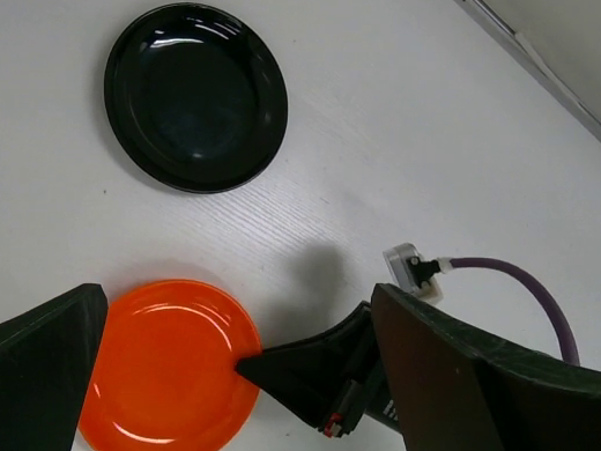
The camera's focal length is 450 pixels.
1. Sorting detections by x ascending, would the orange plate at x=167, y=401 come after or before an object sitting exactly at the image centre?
before
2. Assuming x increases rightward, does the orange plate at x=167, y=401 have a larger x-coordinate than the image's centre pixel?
no
